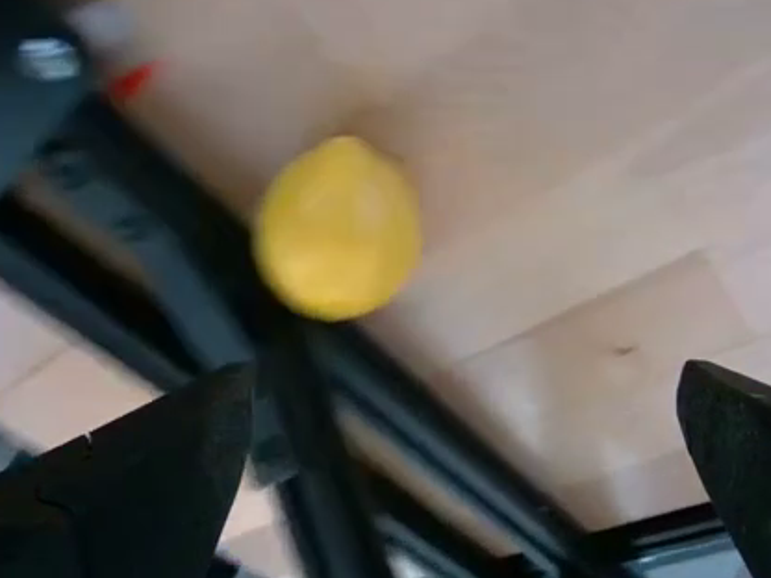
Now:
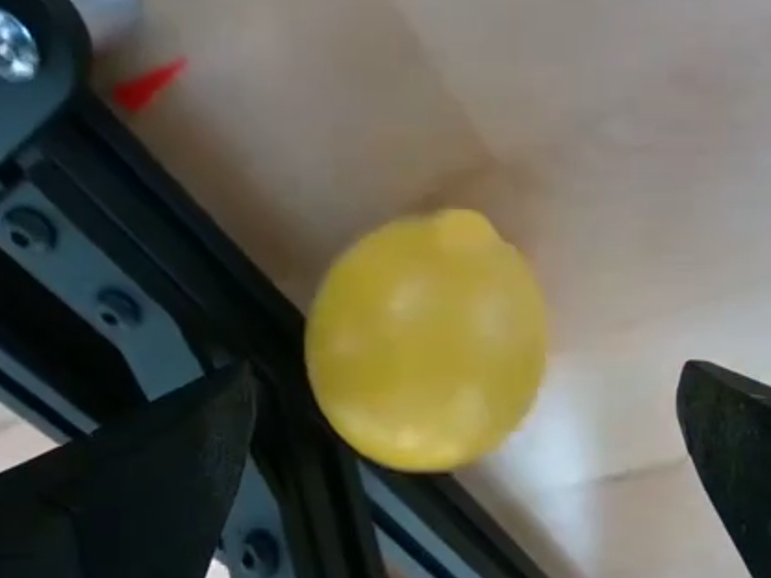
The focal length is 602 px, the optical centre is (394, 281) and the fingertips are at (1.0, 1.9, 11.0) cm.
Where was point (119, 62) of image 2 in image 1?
[117, 63]
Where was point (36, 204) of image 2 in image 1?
[73, 163]
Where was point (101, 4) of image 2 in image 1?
[98, 28]
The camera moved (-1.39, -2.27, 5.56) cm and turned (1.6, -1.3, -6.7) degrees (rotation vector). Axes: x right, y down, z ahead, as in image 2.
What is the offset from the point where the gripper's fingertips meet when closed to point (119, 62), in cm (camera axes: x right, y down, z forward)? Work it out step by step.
Same point in image 1: (117, 63)
Lens distortion: small
Corrected for the turn = (117, 63) rotated by (-1.6, 1.3, 6.7) degrees = (162, 54)
Shift in x = 162 - 119 = 43 px
Pixels from centre = 162 - 394 = -232 px
Depth = (focal length * move right - pixels from centre * move ahead) / shift = (602 * (-1.39) - (-232) * 5.56) / 43 = (-836.78 - (-1289.92)) / 43 = 453.14 / 43 = 10.5 cm
Right of the camera = (x - centre x) * depth / focal length = (119 - 394) * 10.5 / 602 = -4.8 cm
Down from the camera = (y - centre y) * depth / focal length = (62 - 281) * 10.5 / 602 = -3.8 cm
From the fingertips = (right, down, depth) - fingertips = (-4.8, -3.8, 10.5) - (1.0, 1.9, 11.0) = (-5.8, -5.7, -0.5) cm
Would the fingertips close on that exact spot? no
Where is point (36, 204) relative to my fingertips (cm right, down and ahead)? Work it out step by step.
Same point in image 1: (73, 163)
Lens distortion: small
Corrected for the turn = (73, 163) rotated by (-1.6, 1.3, 6.7) degrees = (107, 146)
Shift in x = 107 - 36 = 71 px
Pixels from centre = 107 - 394 = -287 px
Depth = (focal length * move right - pixels from centre * move ahead) / shift = (602 * (-1.39) - (-287) * 5.56) / 71 = (-836.78 - (-1595.72)) / 71 = 758.94 / 71 = 10.7 cm
Right of the camera = (x - centre x) * depth / focal length = (36 - 394) * 10.7 / 602 = -6.4 cm
Down from the camera = (y - centre y) * depth / focal length = (204 - 281) * 10.7 / 602 = -1.4 cm
From the fingertips = (right, down, depth) - fingertips = (-6.4, -1.4, 10.7) - (1.0, 1.9, 11.0) = (-7.4, -3.3, -0.3) cm
Would the fingertips close on that exact spot? no
